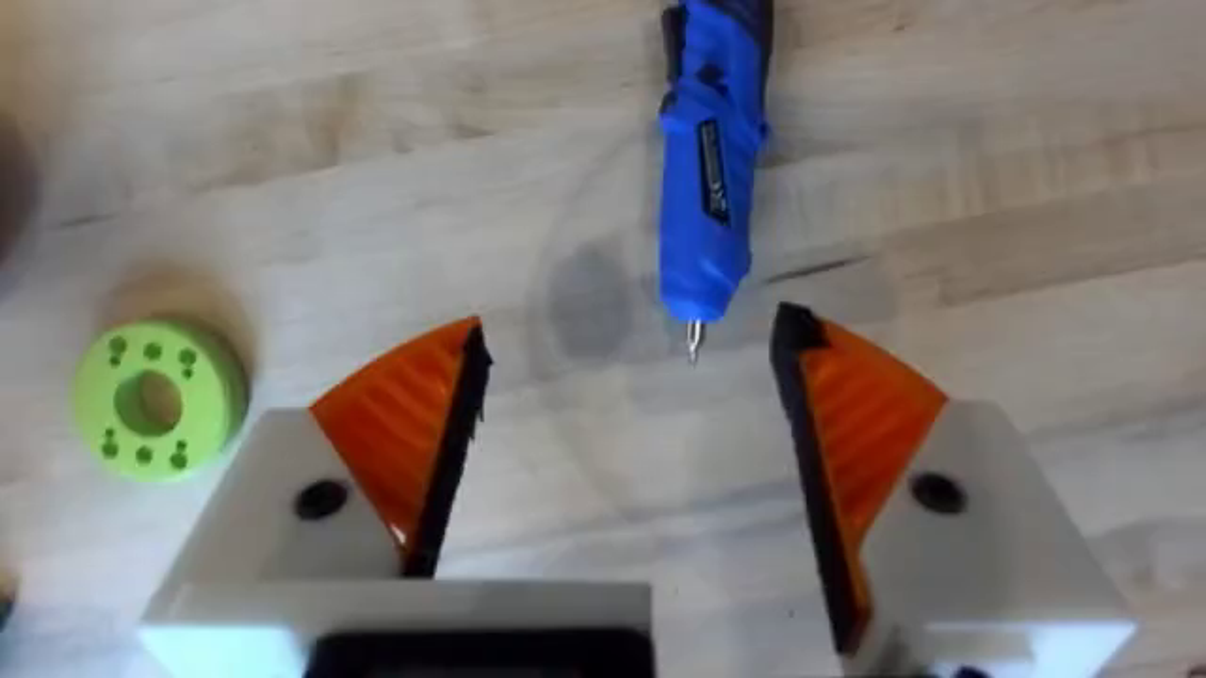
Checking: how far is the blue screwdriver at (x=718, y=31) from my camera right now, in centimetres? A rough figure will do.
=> Around 36 cm
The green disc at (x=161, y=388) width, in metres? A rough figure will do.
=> Around 0.09 m
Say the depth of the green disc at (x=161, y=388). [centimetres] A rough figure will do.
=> Around 41 cm
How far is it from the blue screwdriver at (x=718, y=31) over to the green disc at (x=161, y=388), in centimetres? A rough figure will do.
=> Around 38 cm
